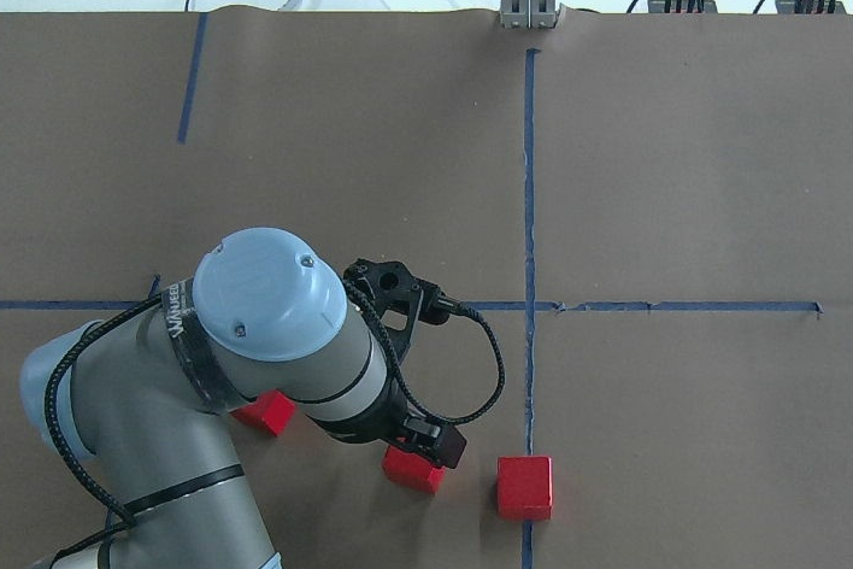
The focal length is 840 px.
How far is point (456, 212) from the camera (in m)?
0.937
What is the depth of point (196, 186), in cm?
94.2
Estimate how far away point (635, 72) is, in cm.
101.3
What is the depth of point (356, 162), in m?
0.965
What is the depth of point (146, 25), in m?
1.030
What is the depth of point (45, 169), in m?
0.951
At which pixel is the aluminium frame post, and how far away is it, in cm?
(527, 0), 99.0 cm
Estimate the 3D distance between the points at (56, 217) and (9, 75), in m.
0.215
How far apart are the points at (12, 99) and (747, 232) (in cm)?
86.5
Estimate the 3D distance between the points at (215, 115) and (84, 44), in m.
0.208
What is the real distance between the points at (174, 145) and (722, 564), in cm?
76.8
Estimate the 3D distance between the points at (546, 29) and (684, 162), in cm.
24.4
